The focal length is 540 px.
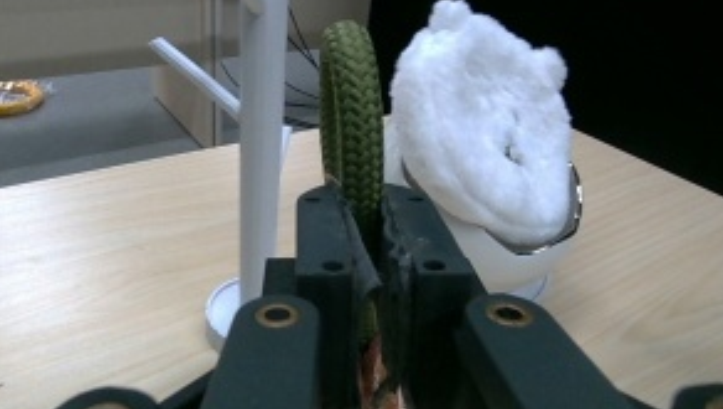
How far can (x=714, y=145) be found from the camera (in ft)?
3.434

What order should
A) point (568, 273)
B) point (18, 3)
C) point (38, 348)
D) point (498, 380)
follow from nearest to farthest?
point (498, 380)
point (38, 348)
point (568, 273)
point (18, 3)

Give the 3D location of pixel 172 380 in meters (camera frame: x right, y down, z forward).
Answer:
(-0.098, 0.091, 0.271)

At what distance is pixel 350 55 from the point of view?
0.331ft

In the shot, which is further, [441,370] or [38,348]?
[38,348]

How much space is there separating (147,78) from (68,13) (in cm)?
91.2

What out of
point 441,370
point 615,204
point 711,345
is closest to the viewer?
point 441,370

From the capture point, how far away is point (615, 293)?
0.404m

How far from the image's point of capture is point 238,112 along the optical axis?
0.786ft

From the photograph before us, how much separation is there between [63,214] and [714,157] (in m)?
1.109

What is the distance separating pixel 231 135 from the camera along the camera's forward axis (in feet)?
6.612

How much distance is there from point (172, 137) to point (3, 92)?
0.694 meters

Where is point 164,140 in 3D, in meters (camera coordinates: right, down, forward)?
(-0.714, -0.233, 1.880)

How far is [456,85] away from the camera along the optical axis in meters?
0.271

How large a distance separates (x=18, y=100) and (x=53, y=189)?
1.846 meters

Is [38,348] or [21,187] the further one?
[21,187]

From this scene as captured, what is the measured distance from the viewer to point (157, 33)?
61.41 inches

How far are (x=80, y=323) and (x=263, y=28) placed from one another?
19.9 centimetres

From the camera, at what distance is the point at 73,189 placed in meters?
0.403

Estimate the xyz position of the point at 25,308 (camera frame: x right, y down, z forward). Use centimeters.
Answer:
(-19.4, 6.0, 29.4)

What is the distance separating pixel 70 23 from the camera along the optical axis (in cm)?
137.0

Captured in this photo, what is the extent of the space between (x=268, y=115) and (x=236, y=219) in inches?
7.33
